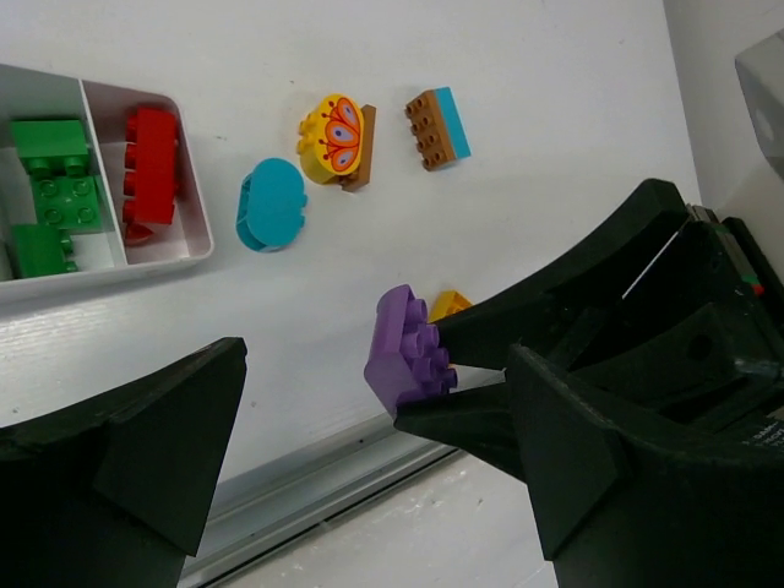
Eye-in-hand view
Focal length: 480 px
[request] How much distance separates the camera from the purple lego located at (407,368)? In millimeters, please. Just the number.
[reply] 174
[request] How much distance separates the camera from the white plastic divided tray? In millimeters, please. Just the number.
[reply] 229
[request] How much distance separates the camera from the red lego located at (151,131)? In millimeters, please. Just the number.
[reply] 262
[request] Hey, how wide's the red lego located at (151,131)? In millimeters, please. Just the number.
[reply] 29
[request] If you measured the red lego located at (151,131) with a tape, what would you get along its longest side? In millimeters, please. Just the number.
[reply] 64
